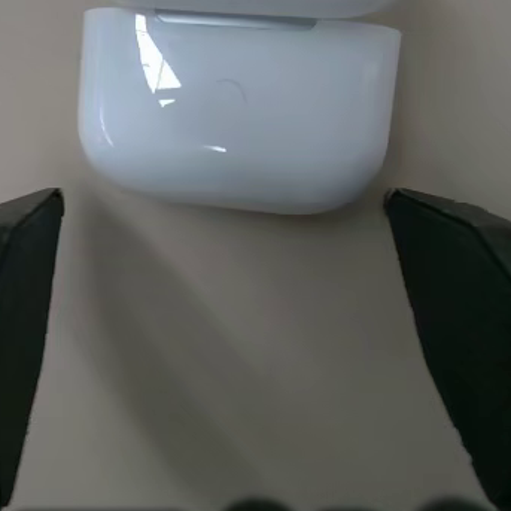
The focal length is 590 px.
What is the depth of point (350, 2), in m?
0.079
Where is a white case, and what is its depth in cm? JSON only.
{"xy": [236, 106], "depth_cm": 8.6}
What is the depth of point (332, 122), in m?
0.084
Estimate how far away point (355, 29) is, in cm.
8.4
